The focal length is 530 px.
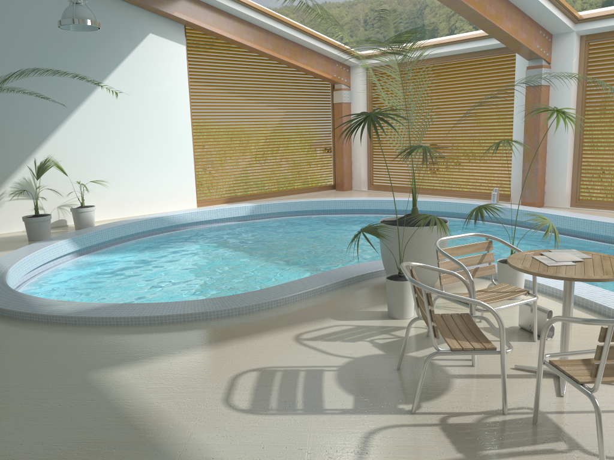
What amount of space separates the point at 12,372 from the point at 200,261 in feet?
13.5

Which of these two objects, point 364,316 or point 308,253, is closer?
point 364,316

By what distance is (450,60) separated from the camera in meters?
11.2

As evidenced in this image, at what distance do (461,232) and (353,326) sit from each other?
5.48m

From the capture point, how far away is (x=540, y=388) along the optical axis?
2700 millimetres

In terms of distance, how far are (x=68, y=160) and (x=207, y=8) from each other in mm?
3991

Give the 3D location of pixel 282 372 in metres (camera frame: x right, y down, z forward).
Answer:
(-0.16, 0.92, 3.43)

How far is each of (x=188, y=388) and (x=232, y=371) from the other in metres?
0.32

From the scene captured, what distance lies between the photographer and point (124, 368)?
11.7 feet

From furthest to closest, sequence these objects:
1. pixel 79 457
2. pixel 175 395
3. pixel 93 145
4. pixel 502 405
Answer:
pixel 93 145 → pixel 175 395 → pixel 502 405 → pixel 79 457

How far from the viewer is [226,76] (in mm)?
11784

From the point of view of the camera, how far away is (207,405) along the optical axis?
10.0 ft

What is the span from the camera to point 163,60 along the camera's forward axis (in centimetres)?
1029

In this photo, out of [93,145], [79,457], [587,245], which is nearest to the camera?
[79,457]

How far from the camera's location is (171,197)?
10723mm

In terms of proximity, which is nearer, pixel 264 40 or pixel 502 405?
pixel 502 405

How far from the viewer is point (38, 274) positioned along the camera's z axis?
7143 mm

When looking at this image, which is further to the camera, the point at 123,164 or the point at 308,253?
the point at 123,164

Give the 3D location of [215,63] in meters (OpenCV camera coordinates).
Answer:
(-1.99, -3.63, 11.56)

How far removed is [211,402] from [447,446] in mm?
1335

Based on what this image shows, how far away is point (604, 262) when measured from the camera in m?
3.11

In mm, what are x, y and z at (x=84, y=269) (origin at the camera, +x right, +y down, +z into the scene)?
(-3072, 551, 7353)

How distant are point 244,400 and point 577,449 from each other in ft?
5.72
